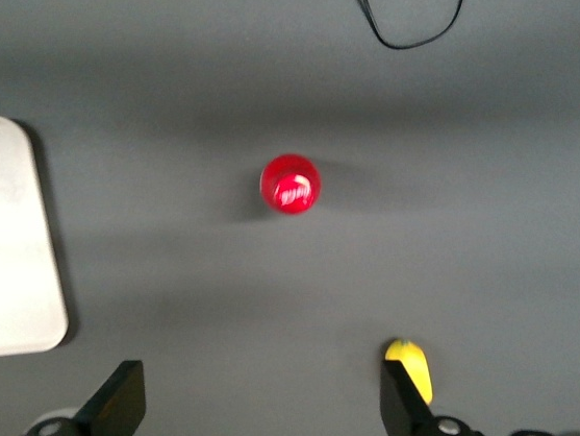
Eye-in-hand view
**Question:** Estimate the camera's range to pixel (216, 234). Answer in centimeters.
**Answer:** around 44.8 centimeters

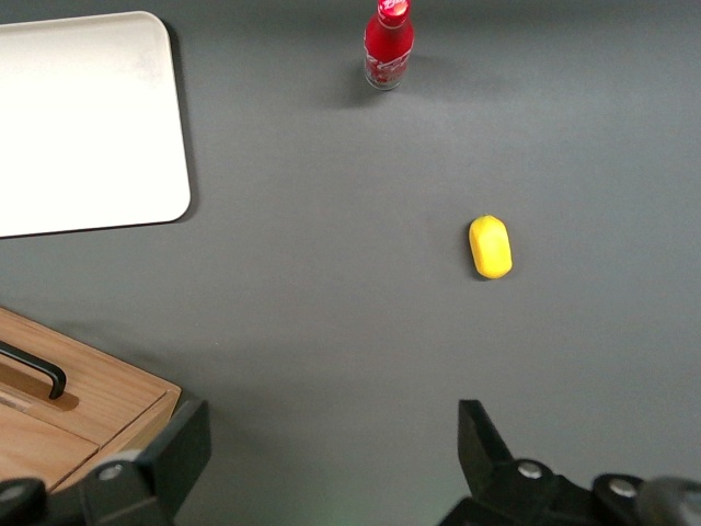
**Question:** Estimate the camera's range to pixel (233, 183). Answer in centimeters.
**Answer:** around 56.4 centimeters

